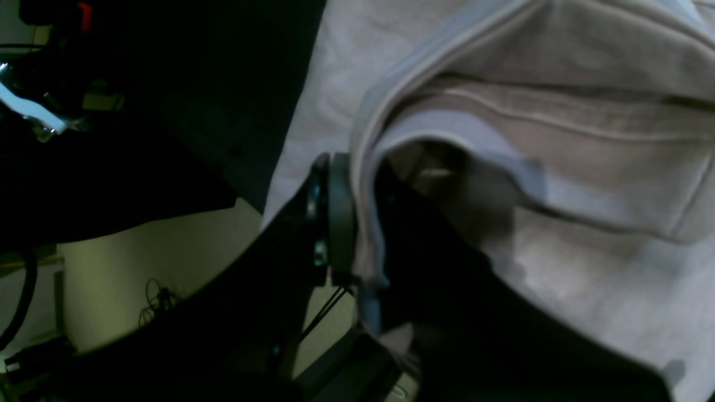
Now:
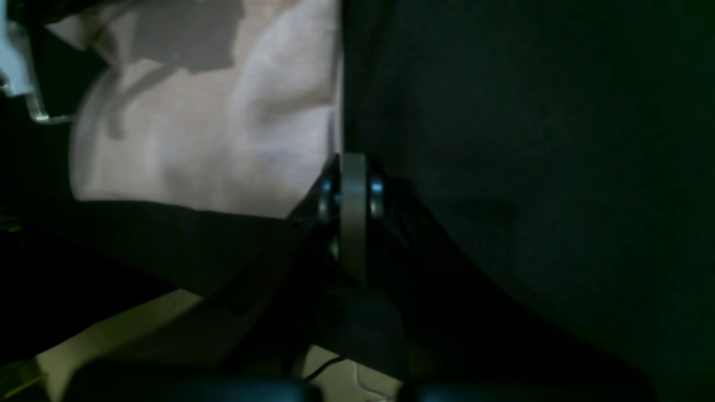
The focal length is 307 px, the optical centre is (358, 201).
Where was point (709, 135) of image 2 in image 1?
out of view
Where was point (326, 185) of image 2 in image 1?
on the gripper
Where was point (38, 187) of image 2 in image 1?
[181, 92]
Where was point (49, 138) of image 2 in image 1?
[220, 41]
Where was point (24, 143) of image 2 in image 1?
[179, 32]
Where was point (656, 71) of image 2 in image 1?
out of view
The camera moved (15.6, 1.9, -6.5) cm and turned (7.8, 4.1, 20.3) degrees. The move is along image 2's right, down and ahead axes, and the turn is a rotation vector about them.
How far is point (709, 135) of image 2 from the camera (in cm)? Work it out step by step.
Match in image 1: out of view, so can't triangulate
Depth ~ 11.7 cm
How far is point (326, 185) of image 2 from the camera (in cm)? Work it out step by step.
Match in image 1: it moves with the camera, so can't triangulate
Depth ~ 9.6 cm
